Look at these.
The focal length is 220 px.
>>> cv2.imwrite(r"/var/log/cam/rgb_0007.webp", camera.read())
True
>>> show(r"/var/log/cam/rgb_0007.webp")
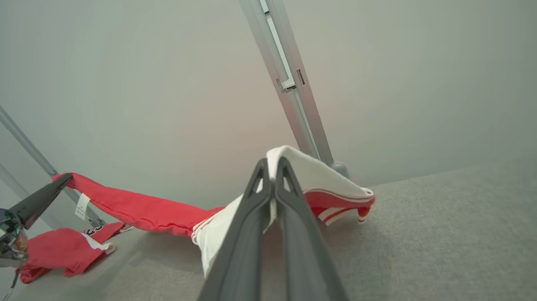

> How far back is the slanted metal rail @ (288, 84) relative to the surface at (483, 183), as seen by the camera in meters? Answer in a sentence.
It's 0.267 m farther away.
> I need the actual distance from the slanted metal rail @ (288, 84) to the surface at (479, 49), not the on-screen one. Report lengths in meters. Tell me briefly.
Close to 0.375 m.
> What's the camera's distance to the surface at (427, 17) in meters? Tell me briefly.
Somewhere near 0.396 m.
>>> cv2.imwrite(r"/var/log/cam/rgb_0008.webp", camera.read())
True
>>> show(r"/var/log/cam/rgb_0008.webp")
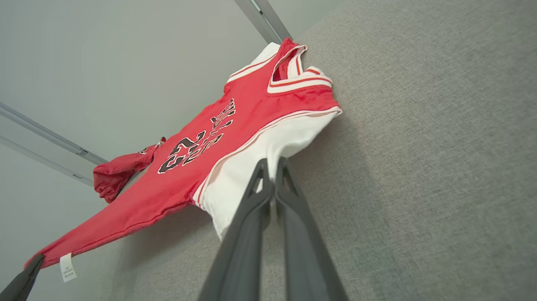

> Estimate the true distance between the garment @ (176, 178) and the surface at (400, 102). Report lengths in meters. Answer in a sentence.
My estimate is 0.242 m.
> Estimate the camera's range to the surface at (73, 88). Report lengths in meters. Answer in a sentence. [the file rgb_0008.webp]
The surface at (73, 88) sits about 0.794 m away.
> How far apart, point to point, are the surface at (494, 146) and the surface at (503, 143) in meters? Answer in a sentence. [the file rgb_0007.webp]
I get 0.018 m.
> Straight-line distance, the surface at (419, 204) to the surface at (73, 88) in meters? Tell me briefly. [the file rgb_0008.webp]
~1.095 m
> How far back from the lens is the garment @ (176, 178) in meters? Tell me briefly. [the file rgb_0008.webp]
Around 0.256 m.
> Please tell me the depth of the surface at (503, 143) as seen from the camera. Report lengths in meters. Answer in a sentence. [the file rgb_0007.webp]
Its depth is about 0.470 m.
